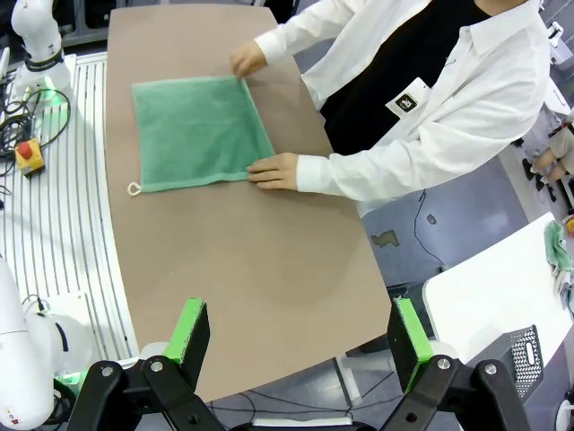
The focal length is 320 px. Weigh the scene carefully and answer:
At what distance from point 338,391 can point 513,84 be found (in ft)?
5.23

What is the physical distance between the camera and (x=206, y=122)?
0.79 metres

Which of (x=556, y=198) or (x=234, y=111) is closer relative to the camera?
(x=234, y=111)

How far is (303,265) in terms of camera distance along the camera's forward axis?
29.33 inches

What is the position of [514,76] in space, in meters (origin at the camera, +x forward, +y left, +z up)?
(0.443, -0.407, 0.263)

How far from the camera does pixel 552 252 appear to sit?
1.18m

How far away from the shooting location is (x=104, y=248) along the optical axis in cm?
72.5

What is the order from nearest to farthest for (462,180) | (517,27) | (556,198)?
(517,27) < (462,180) < (556,198)

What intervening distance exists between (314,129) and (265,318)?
0.54m

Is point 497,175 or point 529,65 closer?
point 529,65

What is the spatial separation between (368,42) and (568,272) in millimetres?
1375

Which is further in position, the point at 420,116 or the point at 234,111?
the point at 234,111

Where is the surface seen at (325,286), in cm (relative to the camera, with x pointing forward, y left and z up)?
(74.4, -8.5, -14.9)

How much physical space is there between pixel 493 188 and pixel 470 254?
0.93 m

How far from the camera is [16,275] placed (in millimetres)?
607

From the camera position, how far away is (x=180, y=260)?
2.136ft

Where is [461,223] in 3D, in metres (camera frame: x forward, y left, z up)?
(2.314, -1.359, -0.003)

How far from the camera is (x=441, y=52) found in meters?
0.53

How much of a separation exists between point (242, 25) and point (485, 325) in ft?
4.26

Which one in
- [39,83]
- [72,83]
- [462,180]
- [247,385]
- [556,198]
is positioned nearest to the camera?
[247,385]

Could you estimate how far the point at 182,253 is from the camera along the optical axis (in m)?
0.66

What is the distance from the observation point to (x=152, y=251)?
2.088 feet

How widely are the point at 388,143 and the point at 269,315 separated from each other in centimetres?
47.1
